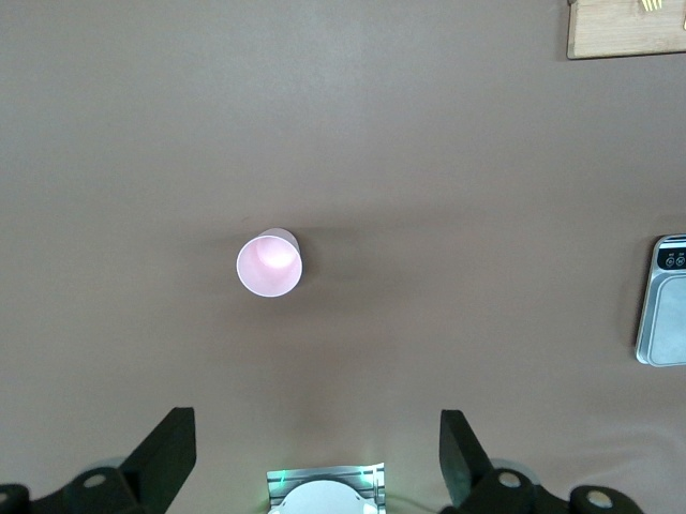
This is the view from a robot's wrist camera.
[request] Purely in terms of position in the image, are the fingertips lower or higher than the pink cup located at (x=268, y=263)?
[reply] Lower.
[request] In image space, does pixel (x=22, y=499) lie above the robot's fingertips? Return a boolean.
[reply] False.
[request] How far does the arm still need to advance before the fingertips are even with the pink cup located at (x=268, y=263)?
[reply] 0.391 meters.
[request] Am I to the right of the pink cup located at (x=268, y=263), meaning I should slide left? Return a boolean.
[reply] True
